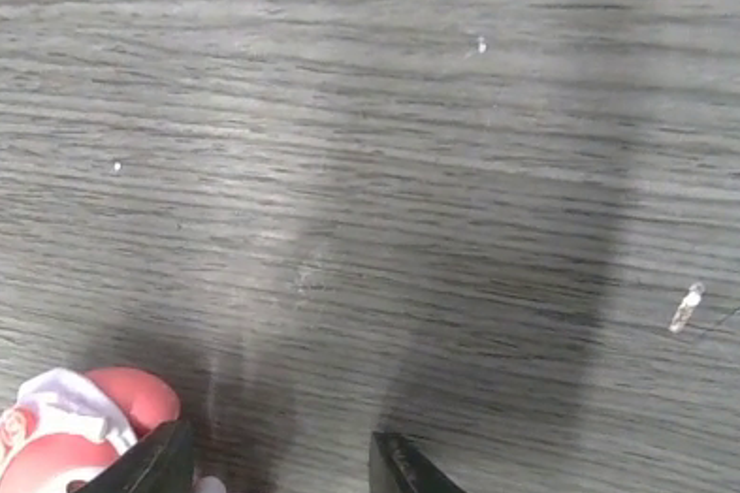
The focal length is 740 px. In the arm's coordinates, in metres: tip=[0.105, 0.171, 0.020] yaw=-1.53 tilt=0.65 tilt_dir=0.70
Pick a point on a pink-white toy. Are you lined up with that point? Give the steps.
Pink-white toy: pixel (68, 426)
Spot straight below the gripper: (297, 427)
Offset right in the picture ≈ -0.035 m
Offset up in the picture ≈ 0.006 m
Picture right, in the arm's axes = (cos(yaw), sin(yaw)) = (cos(-1.53), sin(-1.53)) = (0.041, -0.999)
Picture up, in the arm's axes = (-sin(yaw), cos(yaw)) = (0.999, 0.041)
Move = offset right × picture right + offset up × picture up = -0.035 × (0.041, -0.999) + 0.006 × (0.999, 0.041) = (0.005, 0.035) m
New position = tip + move = (0.105, 0.171) + (0.005, 0.035) = (0.110, 0.206) m
Length of the move = √(0.005² + 0.035²) = 0.035 m
Lined up (within 0.02 m)? 0.035 ≥ 0.02, so no
